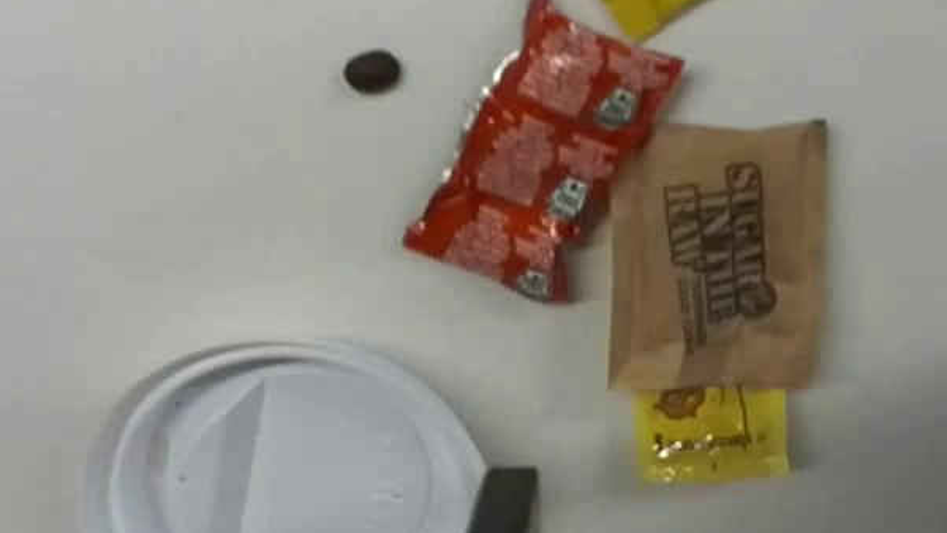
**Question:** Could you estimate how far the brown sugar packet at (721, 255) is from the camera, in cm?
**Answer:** 25.9 cm.

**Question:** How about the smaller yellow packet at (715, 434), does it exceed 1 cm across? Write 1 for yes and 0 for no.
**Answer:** 1

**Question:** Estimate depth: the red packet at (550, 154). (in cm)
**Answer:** 24.7 cm.

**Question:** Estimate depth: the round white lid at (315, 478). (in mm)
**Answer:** 282 mm.

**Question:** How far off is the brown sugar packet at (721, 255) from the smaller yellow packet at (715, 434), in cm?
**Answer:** 4.7 cm.

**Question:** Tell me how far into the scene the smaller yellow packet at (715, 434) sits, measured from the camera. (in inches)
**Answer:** 11.0 in.

